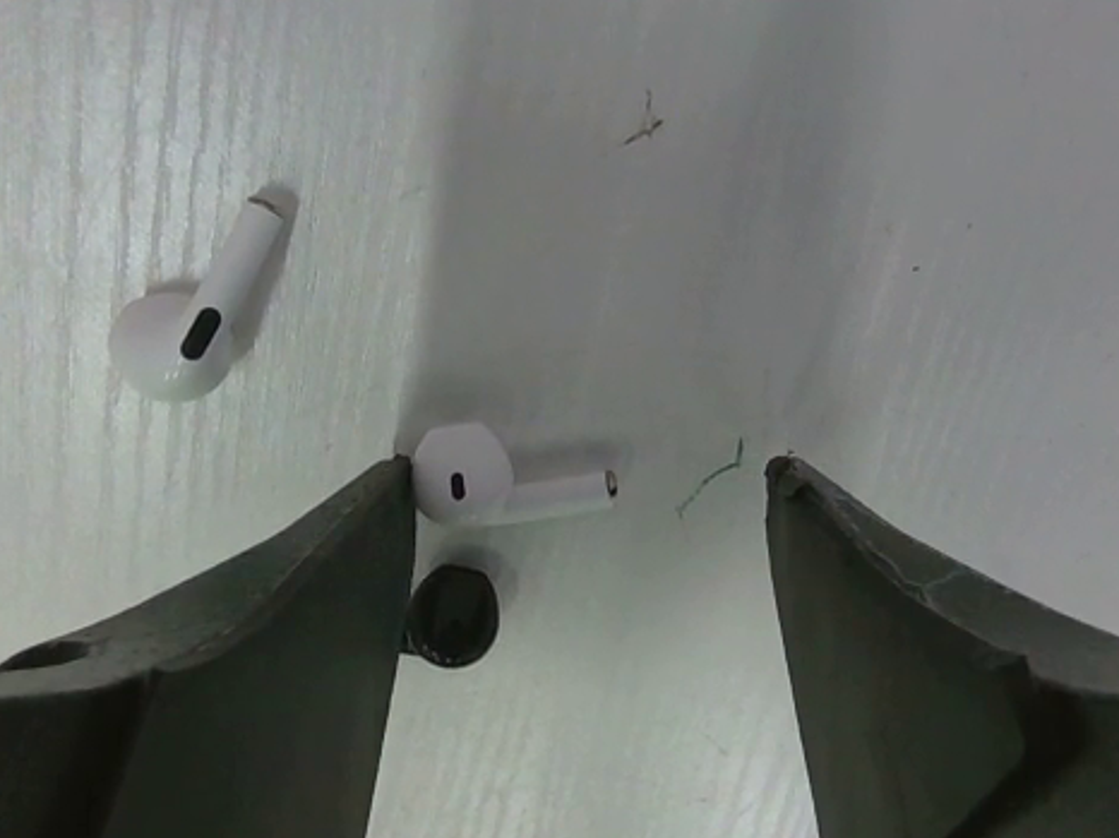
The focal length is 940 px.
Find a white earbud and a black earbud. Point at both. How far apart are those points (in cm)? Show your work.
White earbud: at (495, 481), depth: about 14.6 cm
Black earbud: at (455, 613), depth: about 15.3 cm
Difference across the image: about 2.4 cm
Depth difference = 15.3 - 14.6 = 0.7 cm
Distance = sqrt(difference across the image^2 + depth difference^2) = sqrt(2.4^2 + 0.7^2) = 2.5 cm
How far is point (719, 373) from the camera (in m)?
0.150
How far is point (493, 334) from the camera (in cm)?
14.4
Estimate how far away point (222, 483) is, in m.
0.150
